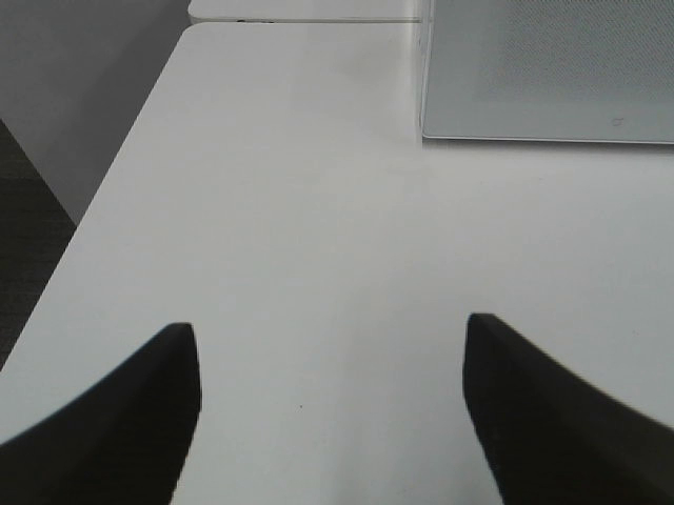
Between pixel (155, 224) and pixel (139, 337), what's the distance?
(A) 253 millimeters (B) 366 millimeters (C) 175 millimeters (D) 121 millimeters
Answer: D
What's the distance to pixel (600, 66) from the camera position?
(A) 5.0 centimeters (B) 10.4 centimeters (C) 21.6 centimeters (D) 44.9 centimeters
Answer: D
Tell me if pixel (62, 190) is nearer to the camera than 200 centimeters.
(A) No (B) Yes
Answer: B
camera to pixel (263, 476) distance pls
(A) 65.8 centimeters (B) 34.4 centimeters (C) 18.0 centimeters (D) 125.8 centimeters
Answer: B
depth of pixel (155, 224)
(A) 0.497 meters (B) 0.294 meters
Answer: A
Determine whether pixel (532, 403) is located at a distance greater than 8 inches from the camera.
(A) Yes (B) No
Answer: B
